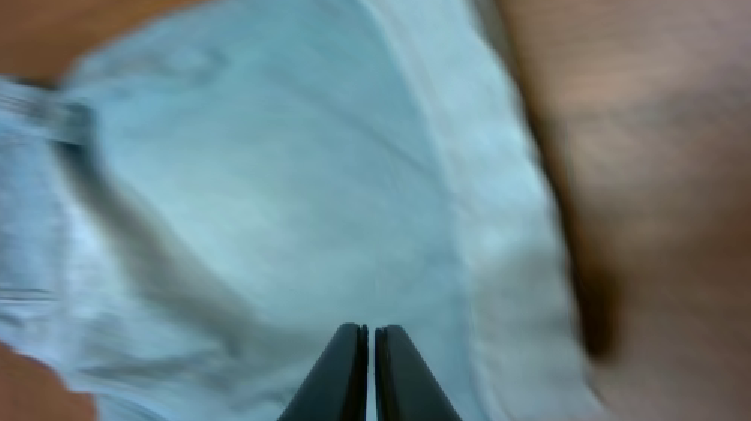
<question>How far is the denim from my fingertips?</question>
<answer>15.1 cm</answer>
